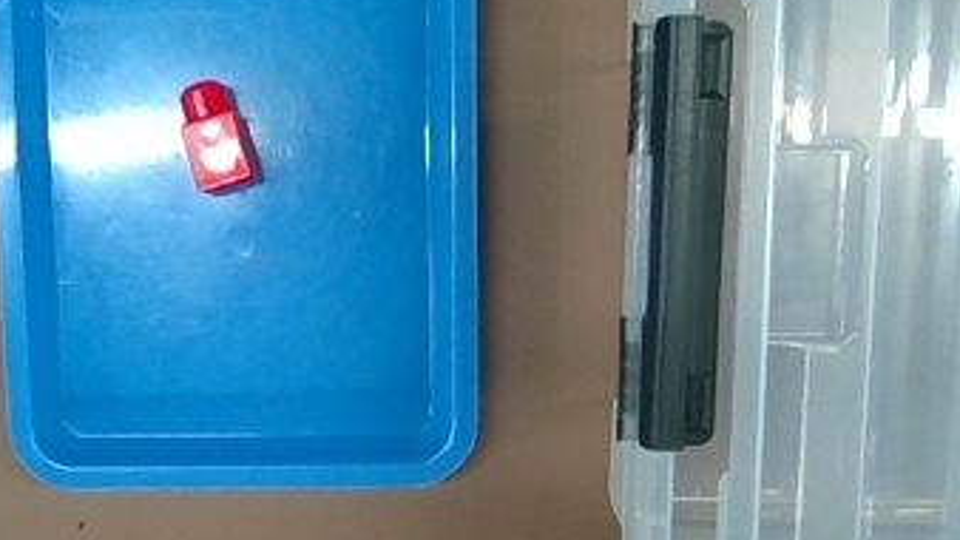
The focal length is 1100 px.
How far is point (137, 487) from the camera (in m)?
0.622
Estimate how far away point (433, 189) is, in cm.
61.7
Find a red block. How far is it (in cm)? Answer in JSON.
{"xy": [214, 140], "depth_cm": 60.5}
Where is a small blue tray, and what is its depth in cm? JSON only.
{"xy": [32, 174], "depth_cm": 61.7}
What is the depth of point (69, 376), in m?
0.643
